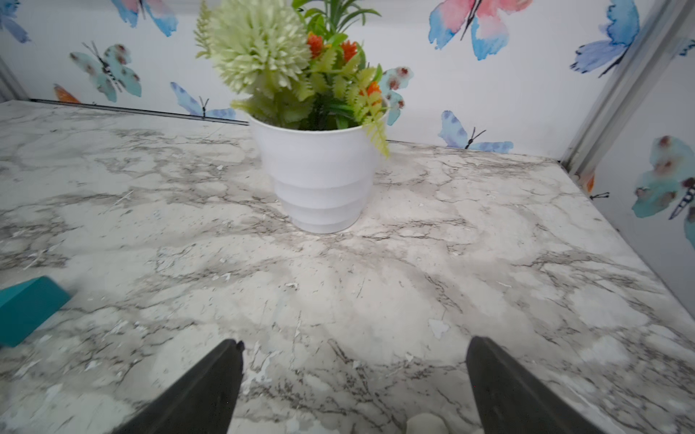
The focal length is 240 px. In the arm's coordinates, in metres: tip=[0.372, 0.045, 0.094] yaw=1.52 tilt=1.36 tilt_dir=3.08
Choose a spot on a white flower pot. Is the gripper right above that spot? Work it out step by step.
White flower pot: pixel (319, 180)
Where the gripper would land: (342, 422)
Offset right in the image ≈ -0.025 m
Offset up in the image ≈ 0.132 m
Image right, in the arm's axes = (cos(yaw), sin(yaw)) = (cos(1.52), sin(1.52)) = (0.051, 0.999)
Image up, in the arm's axes = (-sin(yaw), cos(yaw)) = (-0.999, 0.051)
Move = offset right × image right + offset up × image up = -0.025 × (0.051, 0.999) + 0.132 × (-0.999, 0.051) = (-0.133, -0.018) m
New position = tip + move = (0.372, 0.045) + (-0.133, -0.018) = (0.239, 0.027) m
Distance to move = √((-0.133)² + (-0.018)²) = 0.134 m
Lined up (within 0.02 m)? 0.134 ≥ 0.02, so no
